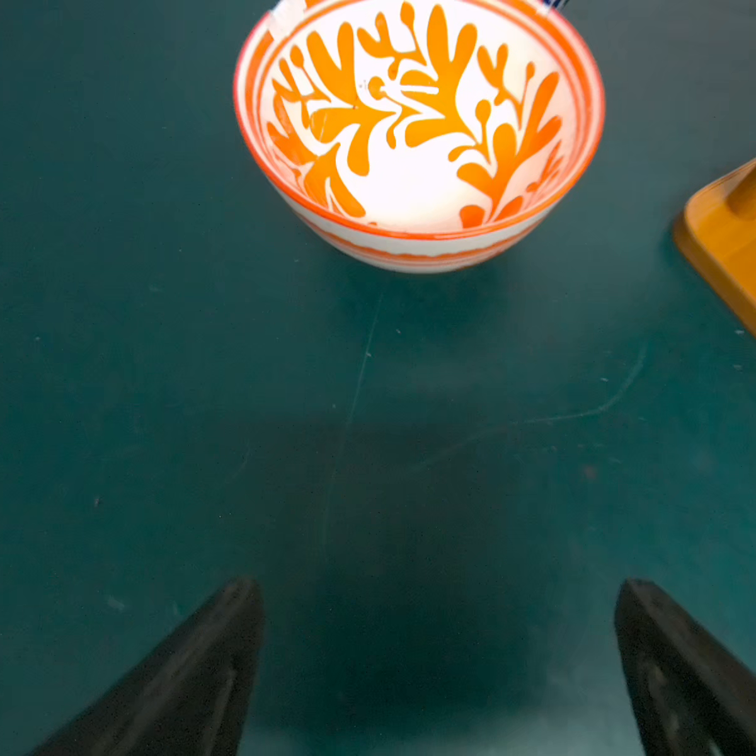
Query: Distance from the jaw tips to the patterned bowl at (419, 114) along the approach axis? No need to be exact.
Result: 14 centimetres more.
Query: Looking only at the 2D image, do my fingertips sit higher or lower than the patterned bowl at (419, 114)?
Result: In the 2D image, the fingertips appear lower than the patterned bowl at (419, 114).
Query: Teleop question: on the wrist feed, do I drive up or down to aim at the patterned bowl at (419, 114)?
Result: Up.
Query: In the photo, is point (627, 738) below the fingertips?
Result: Yes.
